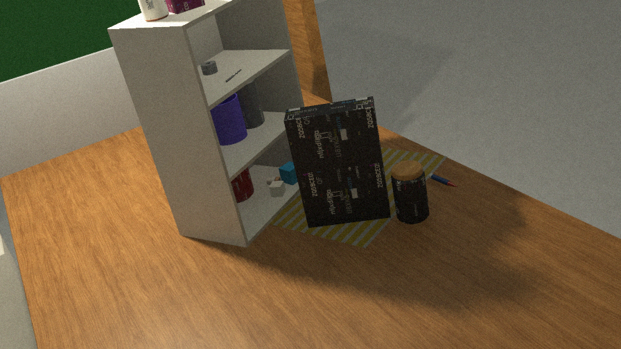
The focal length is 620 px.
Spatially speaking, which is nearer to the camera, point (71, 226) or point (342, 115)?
point (342, 115)

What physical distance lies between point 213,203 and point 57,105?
38.31 inches

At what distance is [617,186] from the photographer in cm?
261.7

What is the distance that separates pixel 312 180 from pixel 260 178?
0.337 meters

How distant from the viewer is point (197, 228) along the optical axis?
4.839 feet

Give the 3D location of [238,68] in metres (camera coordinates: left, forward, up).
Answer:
(0.170, 1.445, 0.250)

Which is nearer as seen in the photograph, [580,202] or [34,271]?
[34,271]

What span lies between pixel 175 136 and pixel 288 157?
1.363ft

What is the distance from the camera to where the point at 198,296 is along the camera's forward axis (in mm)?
1295

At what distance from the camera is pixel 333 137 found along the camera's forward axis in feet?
4.333

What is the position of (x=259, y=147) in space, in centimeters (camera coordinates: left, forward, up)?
(12.0, 144.7, 6.3)

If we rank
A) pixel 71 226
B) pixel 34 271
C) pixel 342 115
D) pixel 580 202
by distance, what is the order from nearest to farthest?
pixel 342 115, pixel 34 271, pixel 71 226, pixel 580 202

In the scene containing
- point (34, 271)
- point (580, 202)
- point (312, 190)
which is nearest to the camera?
point (312, 190)

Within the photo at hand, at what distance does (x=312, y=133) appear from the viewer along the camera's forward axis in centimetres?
131.9

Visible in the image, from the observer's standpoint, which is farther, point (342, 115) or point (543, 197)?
point (543, 197)

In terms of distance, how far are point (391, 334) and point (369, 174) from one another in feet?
1.286

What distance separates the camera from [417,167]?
1329 mm

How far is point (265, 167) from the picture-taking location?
1.732 m

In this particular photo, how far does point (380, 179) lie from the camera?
1.365m

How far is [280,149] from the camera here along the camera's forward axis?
5.518 feet

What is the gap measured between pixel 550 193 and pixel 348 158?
5.375ft

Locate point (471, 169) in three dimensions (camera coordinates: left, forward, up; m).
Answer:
(-0.400, 1.529, 0.011)

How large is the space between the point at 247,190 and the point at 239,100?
0.233 meters
